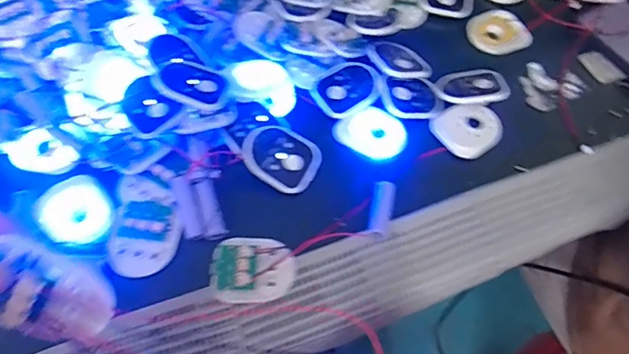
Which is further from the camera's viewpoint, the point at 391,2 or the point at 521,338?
the point at 521,338

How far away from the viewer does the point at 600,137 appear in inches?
17.35

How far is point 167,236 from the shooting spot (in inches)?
14.41

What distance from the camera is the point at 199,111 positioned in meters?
0.382

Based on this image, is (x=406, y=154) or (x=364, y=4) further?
(x=364, y=4)

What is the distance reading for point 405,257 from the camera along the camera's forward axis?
1.213ft

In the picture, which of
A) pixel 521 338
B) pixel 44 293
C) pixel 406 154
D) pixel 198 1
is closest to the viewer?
pixel 44 293

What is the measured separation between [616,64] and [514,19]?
0.355ft

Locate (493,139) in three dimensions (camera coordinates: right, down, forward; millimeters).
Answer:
(157, -32, 426)

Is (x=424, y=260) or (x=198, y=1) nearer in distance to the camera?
(x=424, y=260)

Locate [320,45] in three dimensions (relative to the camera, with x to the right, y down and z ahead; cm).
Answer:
(0.6, -12.2, 45.1)

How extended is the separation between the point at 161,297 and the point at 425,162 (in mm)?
234

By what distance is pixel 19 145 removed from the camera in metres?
0.393

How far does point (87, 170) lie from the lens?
1.267 feet

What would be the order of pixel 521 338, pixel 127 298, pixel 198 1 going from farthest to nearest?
pixel 521 338, pixel 198 1, pixel 127 298

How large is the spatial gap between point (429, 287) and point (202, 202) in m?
0.183

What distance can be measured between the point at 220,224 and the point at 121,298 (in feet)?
0.281

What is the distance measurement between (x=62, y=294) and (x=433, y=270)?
0.253m

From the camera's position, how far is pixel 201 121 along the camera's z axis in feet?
1.267

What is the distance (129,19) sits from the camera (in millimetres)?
427

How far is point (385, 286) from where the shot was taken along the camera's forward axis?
35.8 cm

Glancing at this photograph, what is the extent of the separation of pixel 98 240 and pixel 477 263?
11.20 inches

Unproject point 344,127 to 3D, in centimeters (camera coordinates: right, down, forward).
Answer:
(2.6, -4.3, 42.5)
